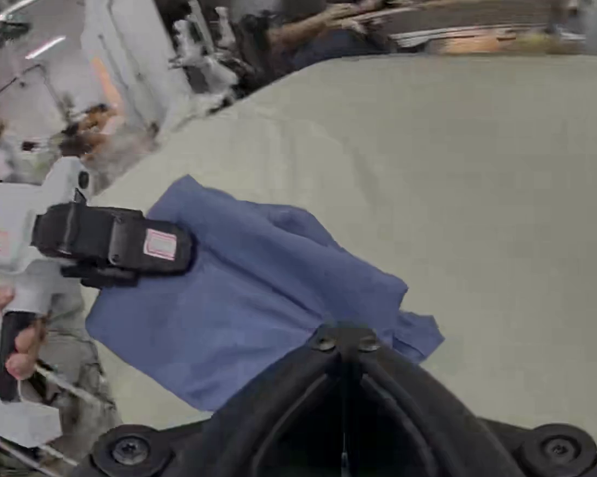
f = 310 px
Pixel column 136, row 35 closer than pixel column 499, row 273? (Y/N) Answer: N.
Pixel column 251, row 16 closer than pixel column 392, row 155? (Y/N) Answer: N.
Pixel column 581, row 215 closer than pixel column 112, row 14? (Y/N) Answer: Y.
What's the z-distance of pixel column 449, row 63 from the camera in m? Digits only. Answer: 0.691
how far is it pixel column 581, row 215 to pixel column 251, row 16
(in m) Digits only. Answer: 5.276
Measure the straight-line distance from pixel column 499, row 273 to pixel column 112, row 14. (in m) Digits only. Answer: 4.989
